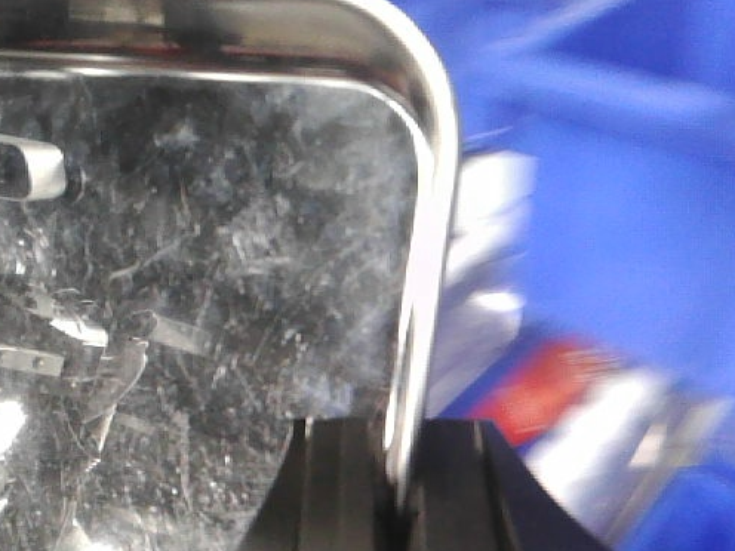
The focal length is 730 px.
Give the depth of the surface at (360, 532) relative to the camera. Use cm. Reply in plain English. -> 8.8cm from the camera.
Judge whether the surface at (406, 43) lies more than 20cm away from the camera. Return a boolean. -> false
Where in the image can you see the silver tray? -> (175, 282)
